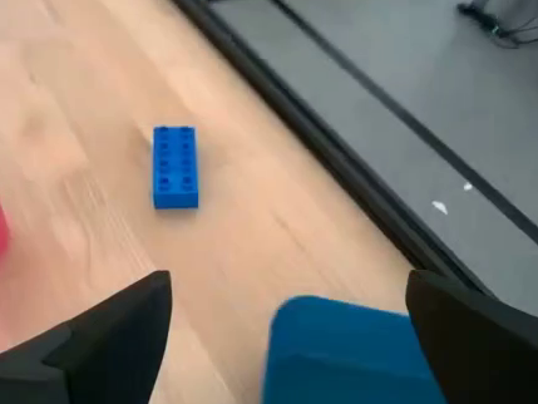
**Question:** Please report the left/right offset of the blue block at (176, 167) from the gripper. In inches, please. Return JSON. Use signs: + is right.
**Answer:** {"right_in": -2.5}

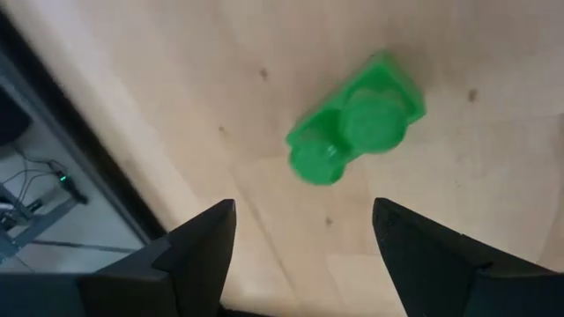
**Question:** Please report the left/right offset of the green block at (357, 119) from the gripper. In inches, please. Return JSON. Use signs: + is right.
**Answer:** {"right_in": 0.7}

